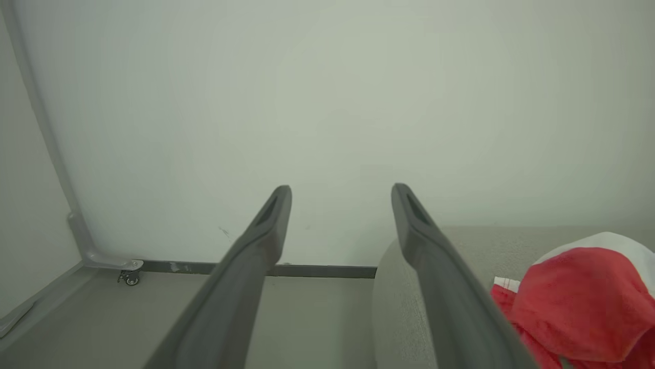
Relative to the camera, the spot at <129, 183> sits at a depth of 28.9 inches.
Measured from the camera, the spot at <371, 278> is 32.5 inches away.
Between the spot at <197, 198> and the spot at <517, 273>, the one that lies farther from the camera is the spot at <197, 198>.
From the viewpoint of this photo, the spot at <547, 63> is 21.6 inches away.
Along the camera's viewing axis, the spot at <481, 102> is 23.4 inches out.
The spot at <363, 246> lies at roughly 30.9 inches from the camera.
